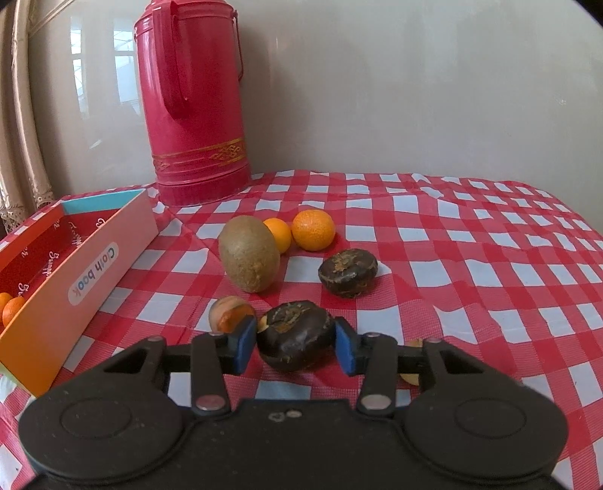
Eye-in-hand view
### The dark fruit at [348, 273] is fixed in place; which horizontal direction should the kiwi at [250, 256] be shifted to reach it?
right

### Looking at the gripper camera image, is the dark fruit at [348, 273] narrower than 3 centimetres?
Nope

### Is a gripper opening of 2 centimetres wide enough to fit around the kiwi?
Nope

